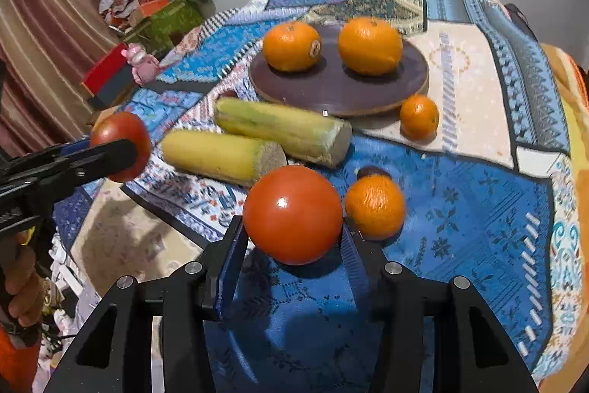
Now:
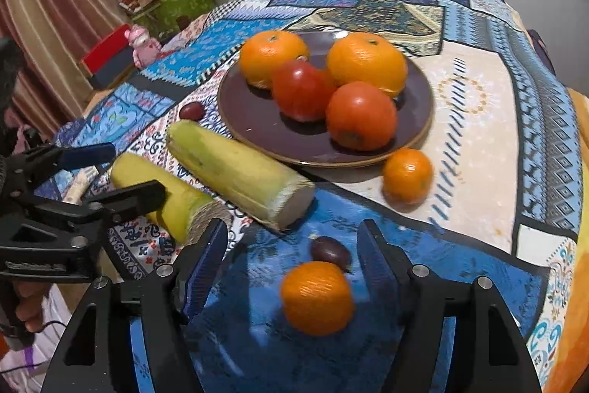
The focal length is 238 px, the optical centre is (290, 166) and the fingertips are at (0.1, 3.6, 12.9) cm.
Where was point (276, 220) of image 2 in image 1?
[330, 153]
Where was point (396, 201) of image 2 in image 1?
[414, 138]
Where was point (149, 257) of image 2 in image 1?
[212, 214]
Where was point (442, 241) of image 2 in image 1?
[458, 162]
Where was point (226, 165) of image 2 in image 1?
[280, 118]
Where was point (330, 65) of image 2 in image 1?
[341, 44]
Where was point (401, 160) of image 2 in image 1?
[413, 102]
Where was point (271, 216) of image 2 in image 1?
[326, 150]
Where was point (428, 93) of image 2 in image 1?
[421, 60]
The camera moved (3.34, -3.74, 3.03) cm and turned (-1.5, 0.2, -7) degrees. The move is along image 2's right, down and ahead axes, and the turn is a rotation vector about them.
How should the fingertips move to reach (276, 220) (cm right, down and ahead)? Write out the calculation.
Match in image 1: (330, 153)
Lens distortion: small
With the camera's turn undone = (330, 153) rotated by (1.5, -0.2, 7) degrees = (331, 152)
Shift in y = 152 - 220 = -68 px
Pixels from centre = 152 - 166 = -14 px
Depth = (focal length * move down - pixels from centre * move ahead) / shift = (238 * (-3.74) - (-14) * 3.03) / (-68) = (-890.12 - (-42.42)) / (-68) = -847.7 / (-68) = 12.5 cm
Right of the camera = (x - centre x) * depth / focal length = (276 - 290) * 12.5 / 238 = -0.7 cm
Down from the camera = (y - centre y) * depth / focal length = (220 - 166) * 12.5 / 238 = 2.8 cm
Offset = (right, down, depth) - fingertips = (-0.7, 2.8, 12.5) - (0.1, 3.6, 12.9) = (-0.8, -0.8, -0.4) cm
Between the fingers? yes
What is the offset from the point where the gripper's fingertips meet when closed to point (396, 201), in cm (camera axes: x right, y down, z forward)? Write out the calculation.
Match in image 1: (414, 138)
Lens distortion: too large to triangulate
Estimated depth: about 13.4 cm
Right of the camera: about 6.5 cm
Down from the camera: about 2.1 cm
Offset = (right, down, depth) - fingertips = (6.5, 2.1, 13.4) - (0.1, 3.6, 12.9) = (6.4, -1.5, 0.5) cm
Between the fingers? no
